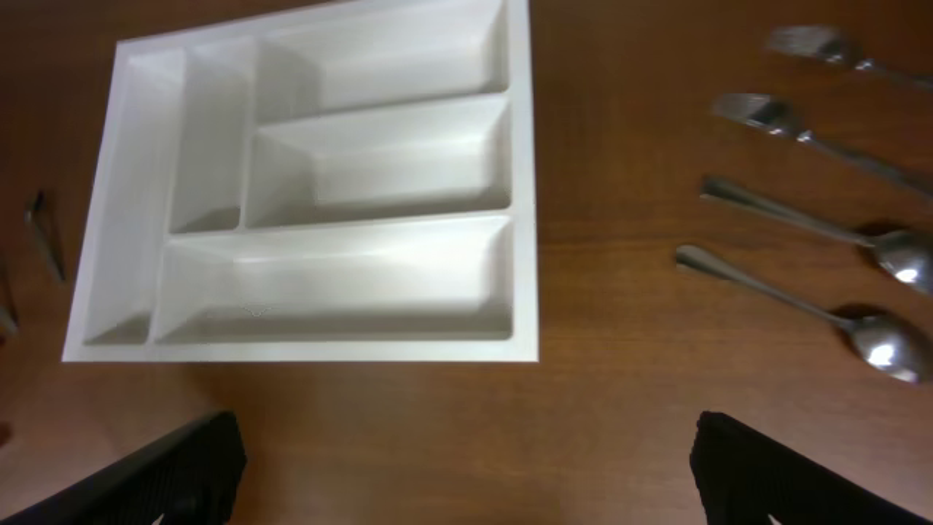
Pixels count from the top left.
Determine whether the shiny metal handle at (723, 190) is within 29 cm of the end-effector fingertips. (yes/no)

no

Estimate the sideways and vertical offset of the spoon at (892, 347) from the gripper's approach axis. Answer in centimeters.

right: 30.1 cm, down: 12.1 cm

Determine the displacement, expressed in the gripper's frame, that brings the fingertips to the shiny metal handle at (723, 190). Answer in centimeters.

right: 21.1 cm, down: 3.6 cm, forward: 30.2 cm

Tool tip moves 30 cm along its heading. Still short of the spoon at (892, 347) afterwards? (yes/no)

no

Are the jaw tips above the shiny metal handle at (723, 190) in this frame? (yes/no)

no

